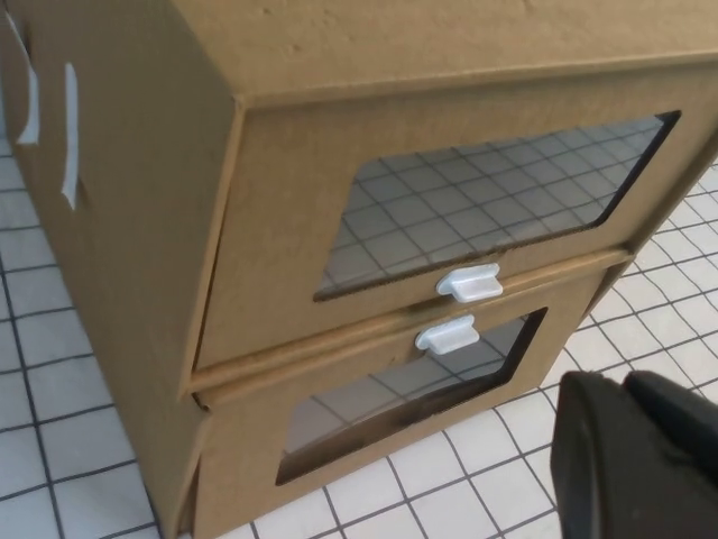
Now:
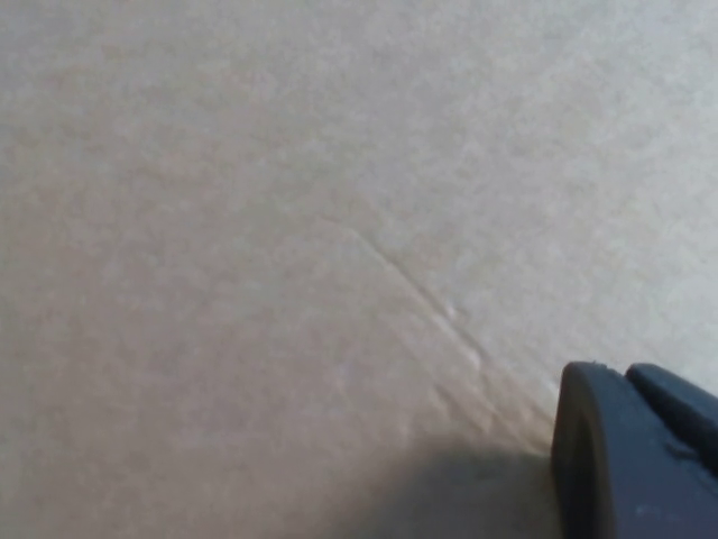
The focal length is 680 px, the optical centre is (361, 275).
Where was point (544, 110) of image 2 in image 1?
out of view
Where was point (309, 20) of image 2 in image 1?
out of view
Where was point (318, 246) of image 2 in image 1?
out of view
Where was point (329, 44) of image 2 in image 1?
out of view
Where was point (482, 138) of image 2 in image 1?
out of view
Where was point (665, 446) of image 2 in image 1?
on the gripper
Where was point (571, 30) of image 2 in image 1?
out of view
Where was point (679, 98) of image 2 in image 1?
out of view
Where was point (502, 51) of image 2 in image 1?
out of view
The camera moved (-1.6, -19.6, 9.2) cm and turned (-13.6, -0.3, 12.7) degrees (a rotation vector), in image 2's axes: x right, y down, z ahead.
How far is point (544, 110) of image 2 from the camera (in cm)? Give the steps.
Match in image 1: out of view, so can't triangulate
Depth ≈ 19.1 cm
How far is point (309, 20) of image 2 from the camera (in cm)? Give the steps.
Match in image 1: out of view, so can't triangulate
Depth ≈ 20.0 cm
